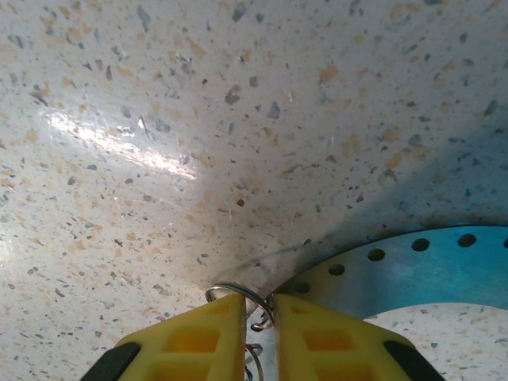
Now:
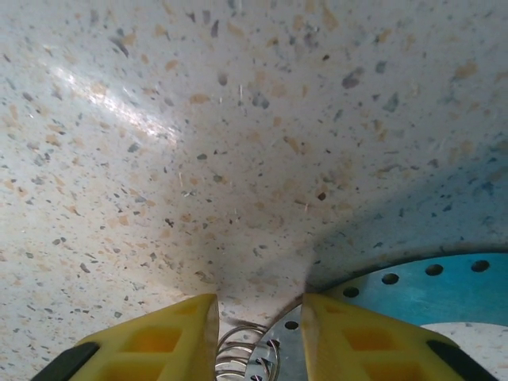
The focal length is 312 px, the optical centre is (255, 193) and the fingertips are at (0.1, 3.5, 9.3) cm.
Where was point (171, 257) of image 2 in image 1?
[128, 274]
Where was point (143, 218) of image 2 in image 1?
[95, 241]
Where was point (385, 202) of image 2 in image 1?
[299, 200]
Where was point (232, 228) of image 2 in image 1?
[173, 241]
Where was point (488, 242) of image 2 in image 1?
[410, 226]
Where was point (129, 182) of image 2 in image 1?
[76, 211]
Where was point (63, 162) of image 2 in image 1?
[19, 200]
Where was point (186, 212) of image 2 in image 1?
[130, 231]
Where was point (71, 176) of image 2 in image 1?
[29, 212]
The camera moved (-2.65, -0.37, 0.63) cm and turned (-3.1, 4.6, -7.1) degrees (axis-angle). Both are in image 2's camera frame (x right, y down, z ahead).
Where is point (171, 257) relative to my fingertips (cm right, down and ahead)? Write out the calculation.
In image 1: (128, 274)
Lens distortion: small
Corrected for the turn = (128, 274) rotated by (3.1, -4.6, 7.1) degrees = (91, 241)
Shift in x = 91 − 171 = -80 px
Pixels from centre = 91 − 255 = -164 px
Depth = (focal length × move right − pixels from centre × move ahead) / shift = (312 × (-2.65) − (-164) × 0.63) / (-80) = (-826.8 − (-103.32)) / (-80) = -723.48 / (-80) = 9.0 cm
Right of the camera = (x − centre x) × depth / focal length = (171 − 255) × 9.0 / 312 = -2.4 cm
Down from the camera = (y − centre y) × depth / focal length = (257 − 193) × 9.0 / 312 = 1.8 cm
Offset = (right, down, depth) − fingertips = (-2.4, 1.8, 9.0) − (0.1, 3.5, 9.3) = (-2.5, -1.7, -0.3) cm
Between the fingers? maybe
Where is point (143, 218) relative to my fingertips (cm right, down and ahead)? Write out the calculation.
In image 1: (95, 241)
Lens distortion: small
Corrected for the turn = (95, 241) rotated by (3.1, -4.6, 7.1) degrees = (59, 203)
Shift in x = 59 − 143 = -84 px
Pixels from centre = 59 − 255 = -196 px
Depth = (focal length × move right − pixels from centre × move ahead) / shift = (312 × (-2.65) − (-196) × 0.63) / (-84) = (-826.8 − (-123.48)) / (-84) = -703.32 / (-84) = 8.4 cm
Right of the camera = (x − centre x) × depth / focal length = (143 − 255) × 8.4 / 312 = -3.0 cm
Down from the camera = (y − centre y) × depth / focal length = (218 − 193) × 8.4 / 312 = 0.7 cm
Offset = (right, down, depth) − fingertips = (-3.0, 0.7, 8.4) − (0.1, 3.5, 9.3) = (-3.1, -2.8, -0.9) cm
Between the fingers? no
